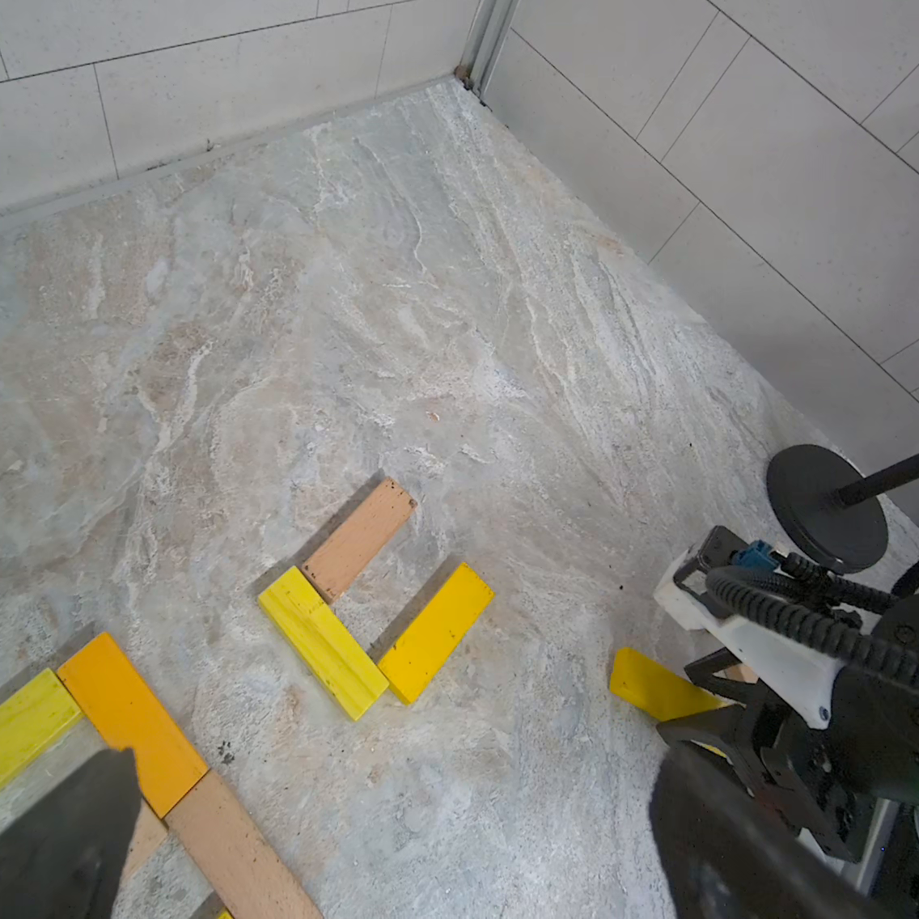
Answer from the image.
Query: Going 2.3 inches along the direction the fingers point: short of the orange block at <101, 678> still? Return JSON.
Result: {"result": true}
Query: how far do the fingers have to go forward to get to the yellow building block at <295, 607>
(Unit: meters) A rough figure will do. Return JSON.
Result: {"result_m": 0.19}
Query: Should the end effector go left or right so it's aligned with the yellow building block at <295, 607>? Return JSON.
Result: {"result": "left"}
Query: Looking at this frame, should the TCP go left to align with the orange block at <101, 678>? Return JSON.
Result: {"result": true}
